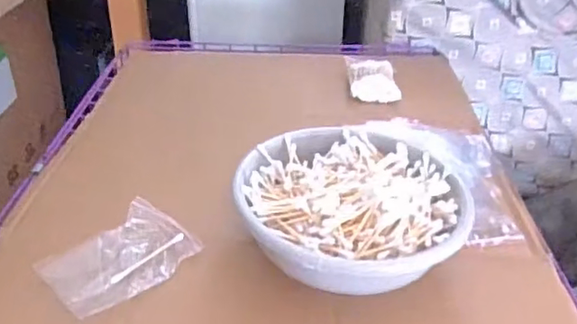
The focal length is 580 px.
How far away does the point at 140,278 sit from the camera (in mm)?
454

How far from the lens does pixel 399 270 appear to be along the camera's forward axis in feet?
1.365

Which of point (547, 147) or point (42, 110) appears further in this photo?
point (42, 110)

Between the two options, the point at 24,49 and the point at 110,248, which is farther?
the point at 24,49

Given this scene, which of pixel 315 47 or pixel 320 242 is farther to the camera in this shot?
pixel 315 47

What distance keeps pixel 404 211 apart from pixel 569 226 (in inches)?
22.92

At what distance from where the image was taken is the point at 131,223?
49.1cm

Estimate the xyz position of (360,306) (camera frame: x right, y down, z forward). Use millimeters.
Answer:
(63, 127, 508)

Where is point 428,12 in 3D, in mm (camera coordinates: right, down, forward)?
(215, -230, 884)

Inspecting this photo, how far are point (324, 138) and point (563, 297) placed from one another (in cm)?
24.3

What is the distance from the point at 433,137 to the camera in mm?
656

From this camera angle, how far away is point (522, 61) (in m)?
0.914

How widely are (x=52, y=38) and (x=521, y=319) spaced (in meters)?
1.212

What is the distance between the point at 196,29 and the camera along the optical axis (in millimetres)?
1233

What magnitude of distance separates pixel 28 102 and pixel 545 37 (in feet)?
3.337

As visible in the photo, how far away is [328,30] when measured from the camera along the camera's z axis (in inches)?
48.97

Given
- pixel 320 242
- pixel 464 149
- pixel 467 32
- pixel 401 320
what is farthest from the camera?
pixel 467 32

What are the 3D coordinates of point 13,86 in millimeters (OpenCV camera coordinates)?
(-548, -150, 1147)

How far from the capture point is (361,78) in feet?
2.439

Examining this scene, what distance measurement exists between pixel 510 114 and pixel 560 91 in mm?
84

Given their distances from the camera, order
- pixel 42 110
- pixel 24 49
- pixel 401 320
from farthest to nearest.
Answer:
1. pixel 42 110
2. pixel 24 49
3. pixel 401 320

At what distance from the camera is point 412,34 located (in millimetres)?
909

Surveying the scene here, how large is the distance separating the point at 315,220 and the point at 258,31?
875 millimetres
